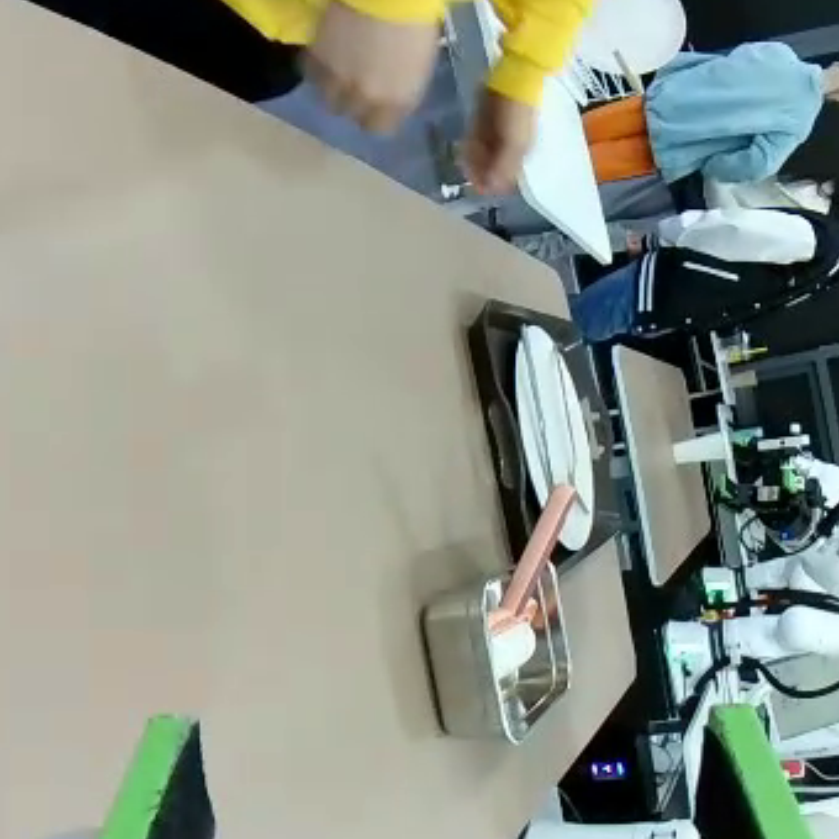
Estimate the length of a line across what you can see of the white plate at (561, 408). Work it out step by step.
Actual span: about 25.6 cm
Opposite edges: (527, 326), (582, 547)
Span in the image = sqrt((582 - 527)^2 + (547 - 326)^2) = 228 px
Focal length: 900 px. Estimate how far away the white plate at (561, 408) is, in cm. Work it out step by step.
Distance = focal length * actual span / span in the image = 900 * 25.6 / 228 = 101.1 cm
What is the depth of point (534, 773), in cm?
80.7
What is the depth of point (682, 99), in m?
3.071
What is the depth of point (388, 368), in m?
0.683
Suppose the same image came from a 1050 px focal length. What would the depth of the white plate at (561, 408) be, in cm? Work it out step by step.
Distance = focal length * actual span / span in the image = 1050 * 25.6 / 228 = 117.9 cm
